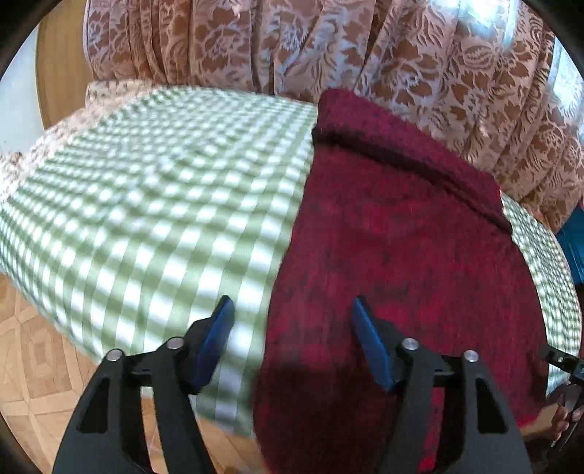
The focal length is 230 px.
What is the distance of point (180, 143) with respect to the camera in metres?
0.257

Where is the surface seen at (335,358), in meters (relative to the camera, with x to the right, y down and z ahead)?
(0.024, 0.064, 0.111)

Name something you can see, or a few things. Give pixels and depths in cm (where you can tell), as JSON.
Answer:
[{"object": "green checked cloth", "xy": [153, 204], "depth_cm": 17.4}, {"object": "curtain", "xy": [329, 47]}]

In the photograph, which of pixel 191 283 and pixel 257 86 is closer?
pixel 191 283

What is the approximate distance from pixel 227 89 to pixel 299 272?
53.1 centimetres

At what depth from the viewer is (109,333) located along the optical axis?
10.5 cm

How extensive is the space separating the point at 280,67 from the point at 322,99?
20.0 centimetres

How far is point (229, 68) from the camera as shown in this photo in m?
0.398

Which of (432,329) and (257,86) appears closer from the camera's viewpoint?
(432,329)

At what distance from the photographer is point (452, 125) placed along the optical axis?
415 millimetres

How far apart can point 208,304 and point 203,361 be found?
5.9 centimetres

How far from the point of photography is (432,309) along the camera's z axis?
0.474 feet

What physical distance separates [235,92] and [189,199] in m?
0.386

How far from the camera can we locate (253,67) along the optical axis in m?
0.397

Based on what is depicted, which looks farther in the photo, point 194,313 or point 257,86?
point 257,86

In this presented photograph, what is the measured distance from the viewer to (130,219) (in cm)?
15.6

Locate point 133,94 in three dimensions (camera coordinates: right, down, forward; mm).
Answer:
(-446, -420, 405)

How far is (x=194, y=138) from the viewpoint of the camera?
0.267 metres
